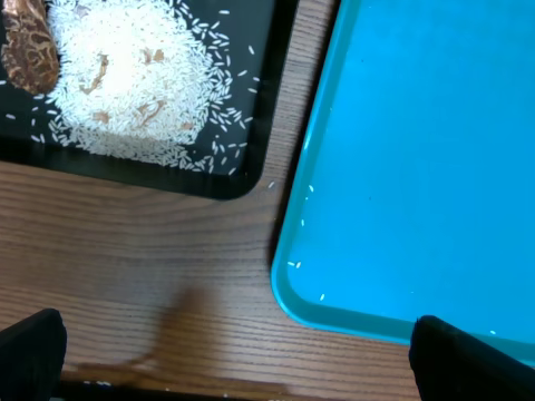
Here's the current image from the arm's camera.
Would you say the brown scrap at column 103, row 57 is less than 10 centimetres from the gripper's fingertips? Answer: no
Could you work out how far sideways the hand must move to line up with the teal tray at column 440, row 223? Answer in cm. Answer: 16.4 right
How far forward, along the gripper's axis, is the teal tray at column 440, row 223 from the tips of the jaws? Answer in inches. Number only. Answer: 7.3
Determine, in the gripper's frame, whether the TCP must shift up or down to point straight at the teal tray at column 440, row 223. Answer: down
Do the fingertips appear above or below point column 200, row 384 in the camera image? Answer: above
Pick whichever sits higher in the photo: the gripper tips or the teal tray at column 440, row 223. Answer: the teal tray at column 440, row 223
